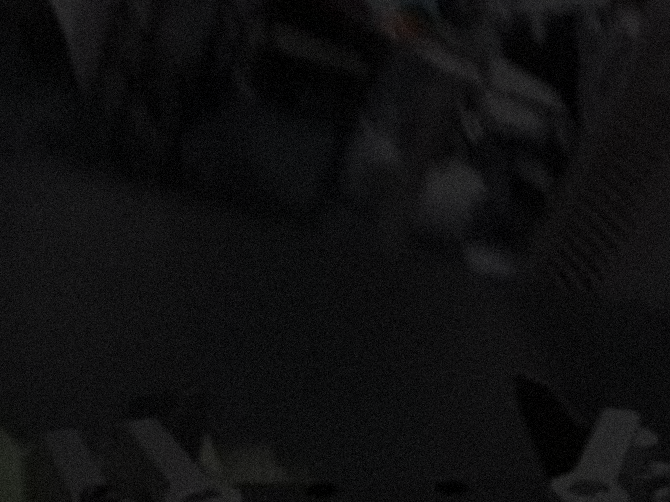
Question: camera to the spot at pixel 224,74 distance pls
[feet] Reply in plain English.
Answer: It's roughly 11.6 feet from the lens.

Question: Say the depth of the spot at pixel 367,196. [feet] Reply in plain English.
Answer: Approximately 10.1 feet.

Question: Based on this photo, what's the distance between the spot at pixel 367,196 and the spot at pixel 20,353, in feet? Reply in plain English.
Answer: Straight line: 8.7 feet.

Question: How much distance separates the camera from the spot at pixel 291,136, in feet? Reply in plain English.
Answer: It's 11.9 feet away.

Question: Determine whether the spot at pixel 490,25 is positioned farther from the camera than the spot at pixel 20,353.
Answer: yes

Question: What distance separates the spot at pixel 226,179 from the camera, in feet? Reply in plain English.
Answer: 9.6 feet or so.

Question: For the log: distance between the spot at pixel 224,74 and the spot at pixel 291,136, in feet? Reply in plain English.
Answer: Close to 1.2 feet.

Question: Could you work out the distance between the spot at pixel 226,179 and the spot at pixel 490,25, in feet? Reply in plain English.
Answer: Around 3.2 feet.

